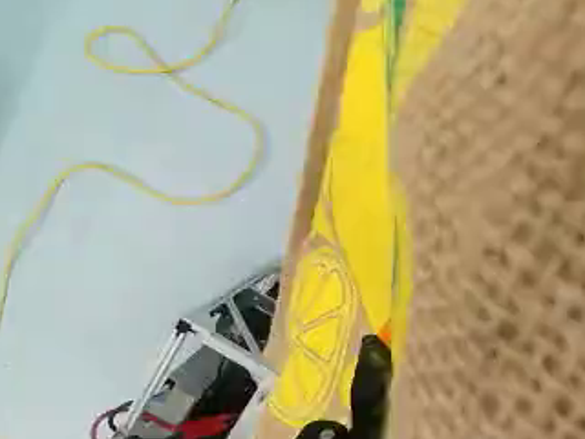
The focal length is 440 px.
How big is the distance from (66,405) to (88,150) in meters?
0.780

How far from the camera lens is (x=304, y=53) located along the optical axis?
1.220 m

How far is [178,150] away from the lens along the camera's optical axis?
1.355 m

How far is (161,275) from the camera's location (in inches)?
55.75

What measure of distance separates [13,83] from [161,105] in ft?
1.343

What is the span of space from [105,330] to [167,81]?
744 mm

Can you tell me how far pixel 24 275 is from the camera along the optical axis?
1.531 metres

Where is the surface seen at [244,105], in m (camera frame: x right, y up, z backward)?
(-0.118, 0.303, -1.286)

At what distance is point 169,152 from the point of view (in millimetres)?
1363

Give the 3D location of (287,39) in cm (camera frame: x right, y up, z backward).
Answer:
(-0.4, 46.7, -122.8)

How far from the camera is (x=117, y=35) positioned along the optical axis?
1.359m

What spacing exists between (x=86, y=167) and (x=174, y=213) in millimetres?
265

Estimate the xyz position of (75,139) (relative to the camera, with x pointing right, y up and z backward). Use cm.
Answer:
(-56.6, 21.1, -143.3)

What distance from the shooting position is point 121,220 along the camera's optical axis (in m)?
1.427

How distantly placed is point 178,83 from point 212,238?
0.424 metres

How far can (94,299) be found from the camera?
1482 mm

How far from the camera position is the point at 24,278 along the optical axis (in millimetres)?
1532
